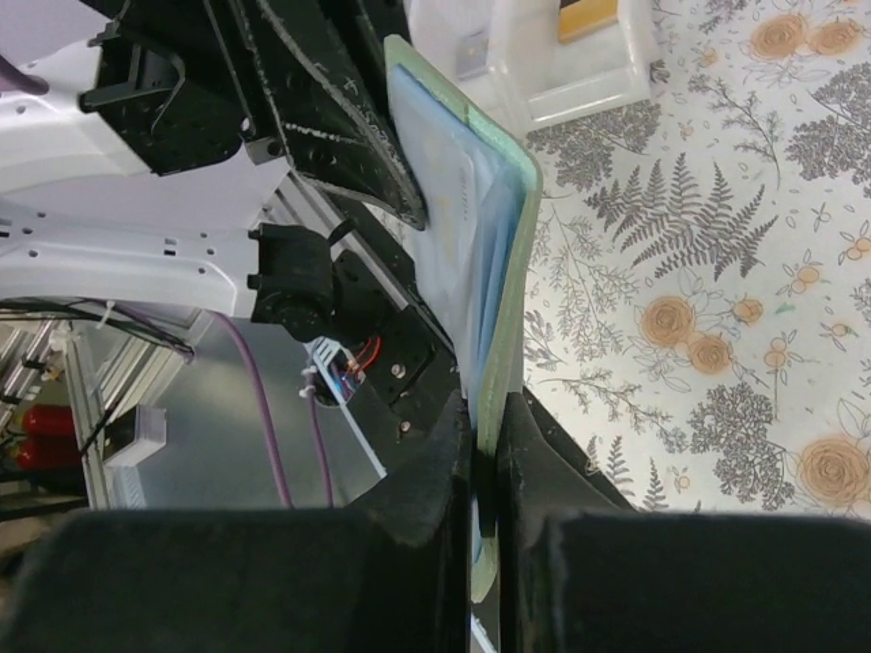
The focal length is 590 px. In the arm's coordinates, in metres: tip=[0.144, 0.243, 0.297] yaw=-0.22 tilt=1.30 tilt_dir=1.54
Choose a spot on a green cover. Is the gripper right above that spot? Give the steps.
Green cover: pixel (506, 299)
Where the gripper would land: (753, 495)
Offset right in the image ≈ 0.024 m (measured parallel to the ground, though from here the point appears left of the landing spot)
Offset up in the image ≈ 0.013 m
Image right, in the arm's axes = (cos(yaw), sin(yaw)) = (cos(-0.22), sin(-0.22)) = (0.976, -0.218)
Image up, in the arm's axes = (-sin(yaw), cos(yaw)) = (0.218, 0.976)
Move = offset right × image right + offset up × image up = 0.024 × (0.976, -0.218) + 0.013 × (0.218, 0.976) = (0.026, 0.007) m
New position = tip + move = (0.144, 0.243) + (0.026, 0.007) = (0.170, 0.250) m
Length of the move = √(0.026² + 0.007²) = 0.027 m
Lined up (within 0.02 m)? 0.027 ≥ 0.02, so no
